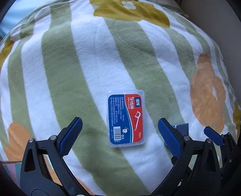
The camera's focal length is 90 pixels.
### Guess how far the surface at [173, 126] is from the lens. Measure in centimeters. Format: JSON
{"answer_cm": 12.9}

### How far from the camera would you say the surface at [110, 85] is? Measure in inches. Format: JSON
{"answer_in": 5.7}

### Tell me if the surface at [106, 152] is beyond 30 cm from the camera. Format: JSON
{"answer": false}

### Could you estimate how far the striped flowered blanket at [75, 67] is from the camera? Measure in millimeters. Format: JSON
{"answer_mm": 137}

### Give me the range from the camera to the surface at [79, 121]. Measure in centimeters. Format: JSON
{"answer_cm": 9.9}

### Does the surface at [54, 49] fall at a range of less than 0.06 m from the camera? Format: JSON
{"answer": false}

